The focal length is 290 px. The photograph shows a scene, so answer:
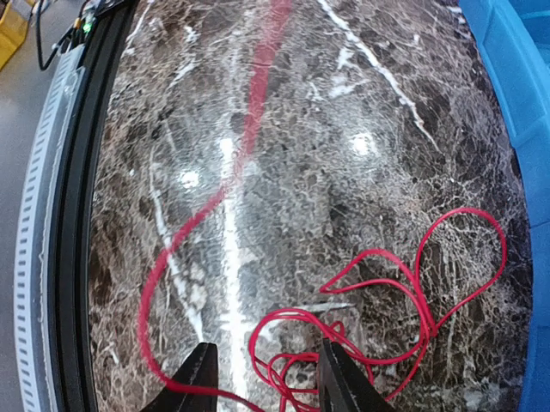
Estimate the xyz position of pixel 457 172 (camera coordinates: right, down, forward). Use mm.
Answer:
(104, -19, 137)

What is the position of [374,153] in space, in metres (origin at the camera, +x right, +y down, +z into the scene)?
(0.059, -0.029, 0.153)

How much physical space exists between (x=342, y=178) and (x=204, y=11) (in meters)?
0.21

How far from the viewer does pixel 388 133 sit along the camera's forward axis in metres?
0.15

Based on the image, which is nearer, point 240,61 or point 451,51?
point 451,51

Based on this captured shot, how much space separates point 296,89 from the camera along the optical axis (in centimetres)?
17.7

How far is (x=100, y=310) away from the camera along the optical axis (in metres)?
0.18

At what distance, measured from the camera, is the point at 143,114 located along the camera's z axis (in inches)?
8.32

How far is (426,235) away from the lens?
5.29 inches

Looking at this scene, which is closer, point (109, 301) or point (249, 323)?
point (249, 323)

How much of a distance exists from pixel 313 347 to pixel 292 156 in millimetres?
104

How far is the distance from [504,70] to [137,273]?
0.25m

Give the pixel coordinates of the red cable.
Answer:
(256,103)

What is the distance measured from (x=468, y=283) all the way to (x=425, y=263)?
27 millimetres

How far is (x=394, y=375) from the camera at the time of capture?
0.397ft

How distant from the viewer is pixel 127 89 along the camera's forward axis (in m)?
0.23

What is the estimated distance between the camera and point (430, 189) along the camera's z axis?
0.458ft

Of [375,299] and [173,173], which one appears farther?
[173,173]
